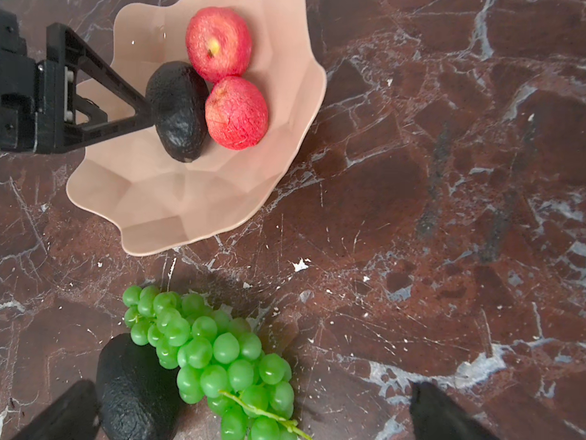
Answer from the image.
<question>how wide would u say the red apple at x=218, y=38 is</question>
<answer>5.7 centimeters</answer>
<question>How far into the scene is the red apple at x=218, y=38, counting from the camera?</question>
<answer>That's 27.0 centimeters.</answer>
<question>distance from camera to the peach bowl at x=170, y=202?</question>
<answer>Roughly 30.5 centimeters from the viewpoint.</answer>
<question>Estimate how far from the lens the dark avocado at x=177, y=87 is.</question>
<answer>Roughly 29.0 centimeters.</answer>
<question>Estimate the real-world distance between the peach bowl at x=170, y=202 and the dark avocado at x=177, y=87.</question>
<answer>Approximately 9.8 centimeters.</answer>
